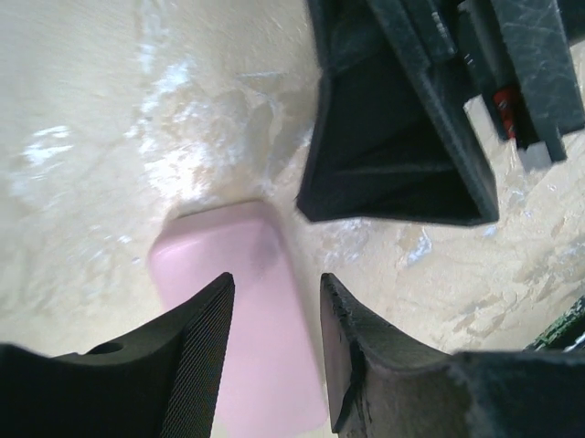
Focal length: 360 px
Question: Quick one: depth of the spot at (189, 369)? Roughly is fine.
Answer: 9cm

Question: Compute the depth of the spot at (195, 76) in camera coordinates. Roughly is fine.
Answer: 16cm

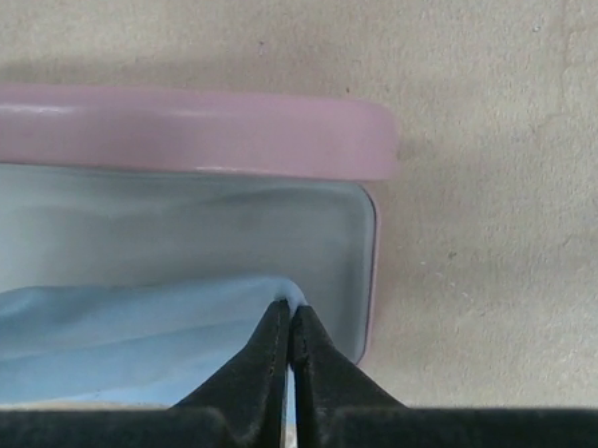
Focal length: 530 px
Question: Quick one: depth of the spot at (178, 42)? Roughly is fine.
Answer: 17cm

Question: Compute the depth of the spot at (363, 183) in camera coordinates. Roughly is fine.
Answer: 17cm

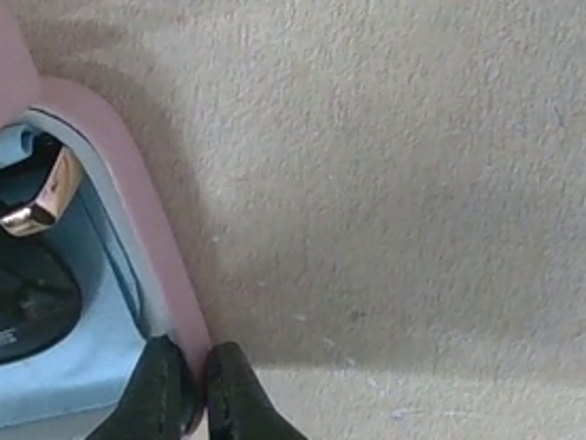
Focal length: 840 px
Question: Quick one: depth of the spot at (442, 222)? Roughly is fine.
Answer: 14cm

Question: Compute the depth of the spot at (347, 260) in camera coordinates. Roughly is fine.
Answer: 14cm

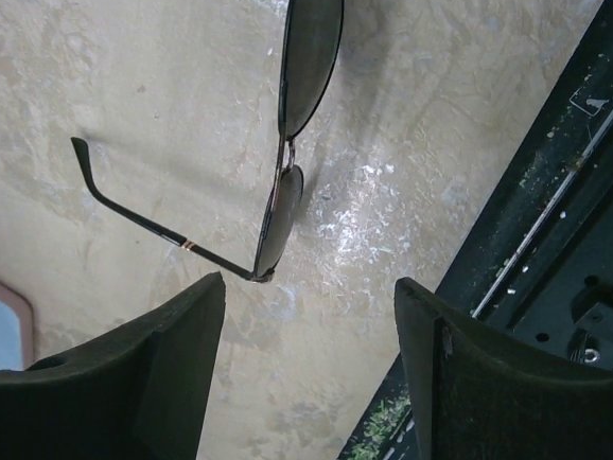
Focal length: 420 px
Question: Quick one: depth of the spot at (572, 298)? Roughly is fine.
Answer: 19cm

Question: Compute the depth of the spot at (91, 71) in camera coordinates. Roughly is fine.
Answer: 23cm

